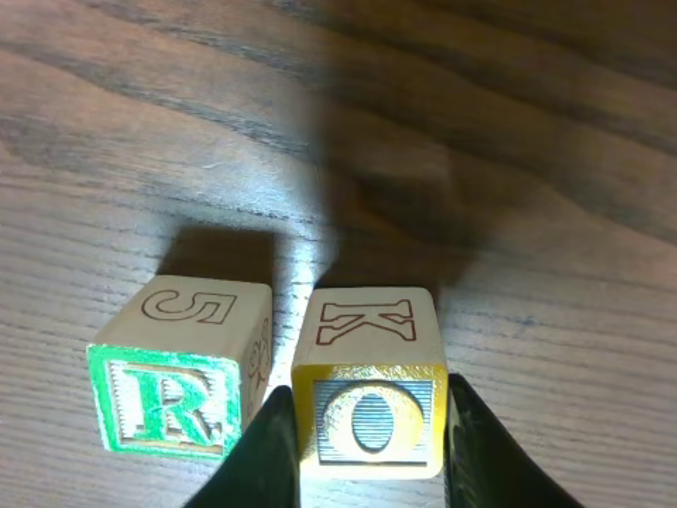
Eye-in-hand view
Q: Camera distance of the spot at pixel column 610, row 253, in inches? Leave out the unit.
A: 4.1
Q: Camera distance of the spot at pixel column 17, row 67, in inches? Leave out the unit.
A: 3.9
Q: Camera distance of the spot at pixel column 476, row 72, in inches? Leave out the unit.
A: 3.6
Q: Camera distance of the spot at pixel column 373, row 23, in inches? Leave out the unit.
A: 3.5
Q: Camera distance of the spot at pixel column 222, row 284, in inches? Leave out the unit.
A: 4.4
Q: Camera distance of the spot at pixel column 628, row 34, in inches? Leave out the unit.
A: 3.4
